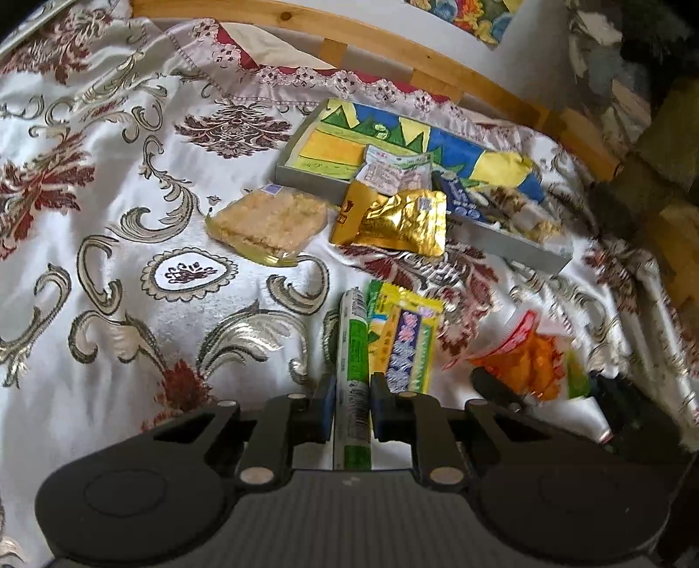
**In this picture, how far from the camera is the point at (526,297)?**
31.1 cm

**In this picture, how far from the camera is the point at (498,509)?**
4.6 cm

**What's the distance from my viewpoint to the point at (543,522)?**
4.0 cm

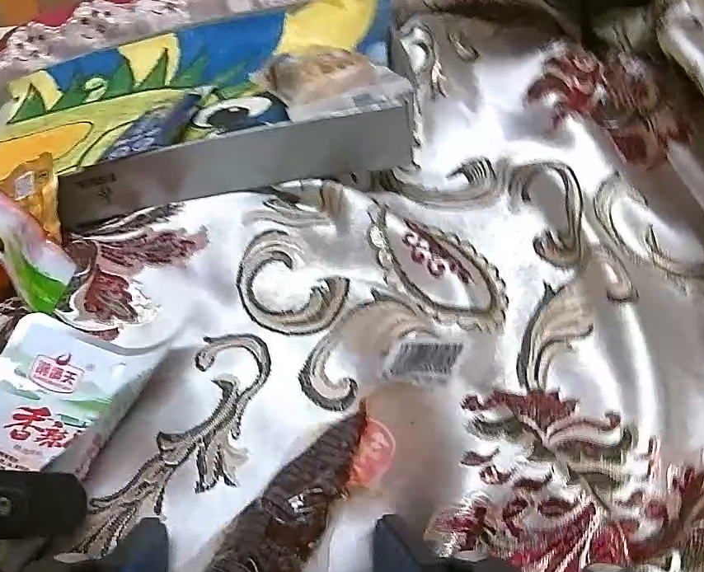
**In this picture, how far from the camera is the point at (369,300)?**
23.8 cm

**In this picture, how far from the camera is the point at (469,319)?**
24.0 cm

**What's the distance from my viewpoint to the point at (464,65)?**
39.1 cm

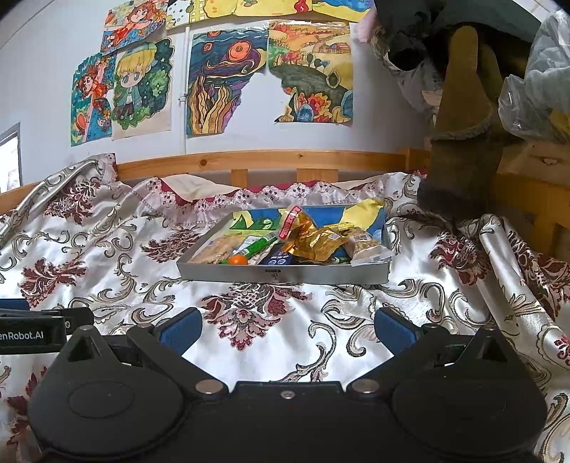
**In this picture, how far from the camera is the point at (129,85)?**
68.6 cm

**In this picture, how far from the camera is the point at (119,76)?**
67.0 cm

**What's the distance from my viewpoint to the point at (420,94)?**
48.8 cm

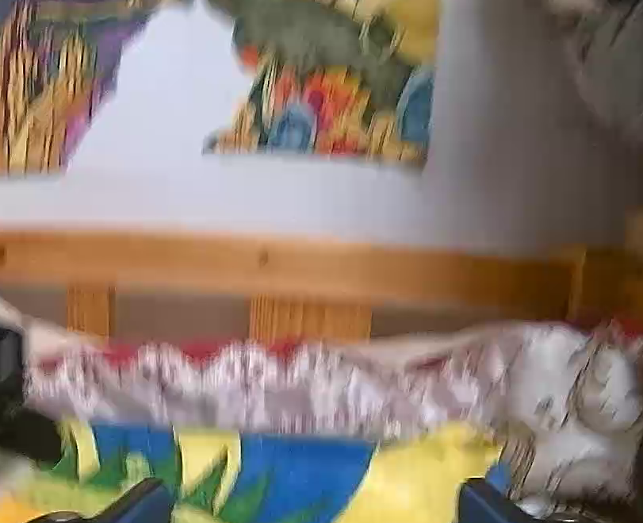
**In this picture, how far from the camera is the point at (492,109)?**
62.2 cm

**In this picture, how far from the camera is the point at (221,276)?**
56.4 cm

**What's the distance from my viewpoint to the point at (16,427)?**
15.9 cm

